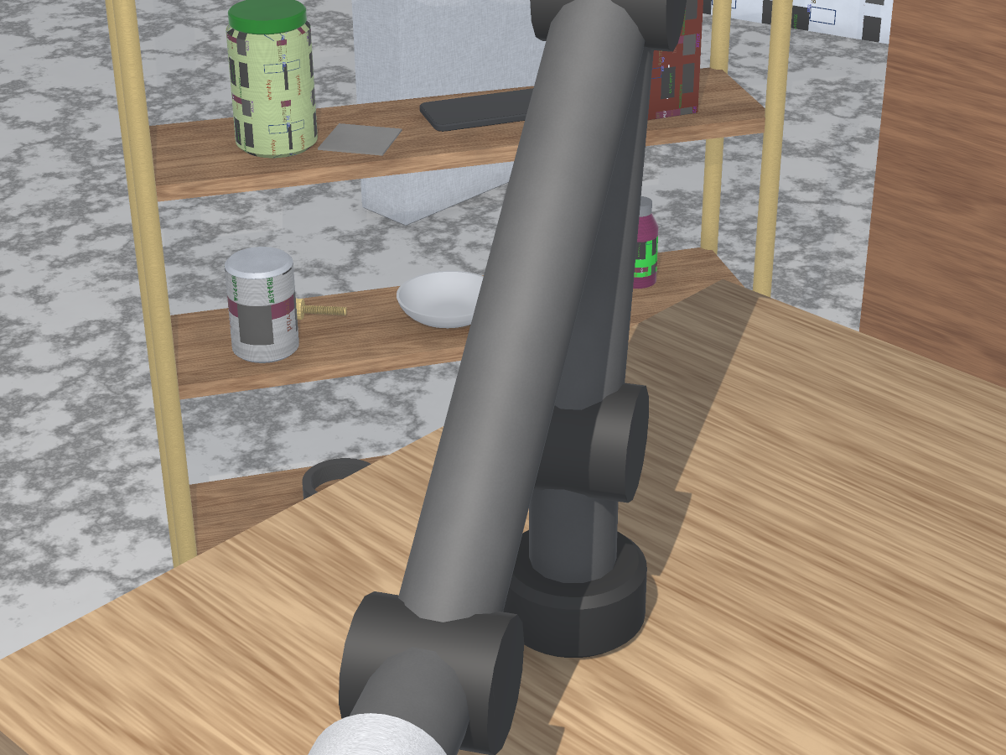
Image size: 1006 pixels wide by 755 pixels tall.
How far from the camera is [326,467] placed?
217.5 centimetres

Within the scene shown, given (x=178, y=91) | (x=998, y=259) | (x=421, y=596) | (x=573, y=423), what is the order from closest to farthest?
(x=421, y=596), (x=573, y=423), (x=998, y=259), (x=178, y=91)

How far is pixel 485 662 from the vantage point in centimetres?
65.5

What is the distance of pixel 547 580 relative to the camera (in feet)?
2.712

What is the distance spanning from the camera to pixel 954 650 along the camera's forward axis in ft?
2.741

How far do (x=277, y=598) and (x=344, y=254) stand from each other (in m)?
2.471

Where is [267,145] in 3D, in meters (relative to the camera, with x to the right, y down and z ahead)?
(-0.244, -0.241, 1.857)

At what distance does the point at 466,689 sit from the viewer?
2.147ft

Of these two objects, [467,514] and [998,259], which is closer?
[467,514]

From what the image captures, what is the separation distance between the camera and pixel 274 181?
1.841 m

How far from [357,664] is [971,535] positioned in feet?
1.273

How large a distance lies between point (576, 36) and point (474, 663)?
260mm

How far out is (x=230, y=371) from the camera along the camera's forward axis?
1.952m

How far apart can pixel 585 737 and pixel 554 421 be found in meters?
0.139

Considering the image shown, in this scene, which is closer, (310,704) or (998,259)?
(310,704)

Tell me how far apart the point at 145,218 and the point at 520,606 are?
1087mm

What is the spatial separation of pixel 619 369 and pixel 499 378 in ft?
0.358

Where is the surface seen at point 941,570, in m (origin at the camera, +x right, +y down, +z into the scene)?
(0.218, 0.096, 0.891)

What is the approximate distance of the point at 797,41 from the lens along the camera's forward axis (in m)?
4.327

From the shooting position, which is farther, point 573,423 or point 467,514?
point 573,423

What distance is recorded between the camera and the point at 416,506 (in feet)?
3.097

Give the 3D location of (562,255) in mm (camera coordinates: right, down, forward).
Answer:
(23, -48, 710)

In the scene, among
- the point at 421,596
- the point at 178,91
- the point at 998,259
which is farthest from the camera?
the point at 178,91
